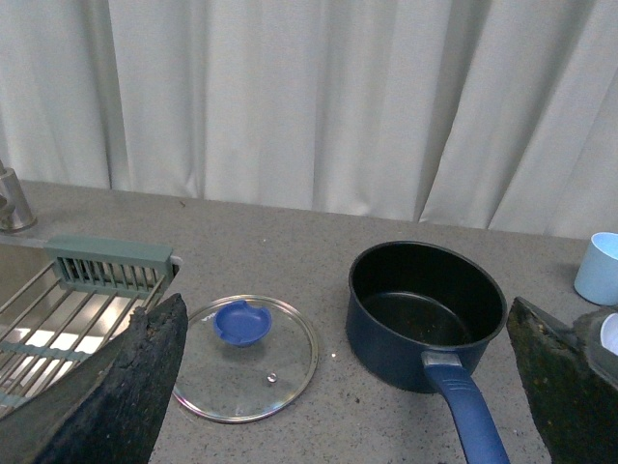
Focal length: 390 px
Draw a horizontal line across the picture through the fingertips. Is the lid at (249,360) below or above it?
below
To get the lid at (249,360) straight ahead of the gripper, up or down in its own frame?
down
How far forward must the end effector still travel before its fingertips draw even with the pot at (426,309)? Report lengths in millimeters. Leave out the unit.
315
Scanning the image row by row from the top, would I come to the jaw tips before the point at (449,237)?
no
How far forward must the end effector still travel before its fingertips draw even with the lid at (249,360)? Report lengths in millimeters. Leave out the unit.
225
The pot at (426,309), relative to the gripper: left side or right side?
right
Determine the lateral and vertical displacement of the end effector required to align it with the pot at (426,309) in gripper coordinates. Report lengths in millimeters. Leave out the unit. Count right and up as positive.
[146, -269]
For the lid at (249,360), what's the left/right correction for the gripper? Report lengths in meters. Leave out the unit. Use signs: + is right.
-0.075
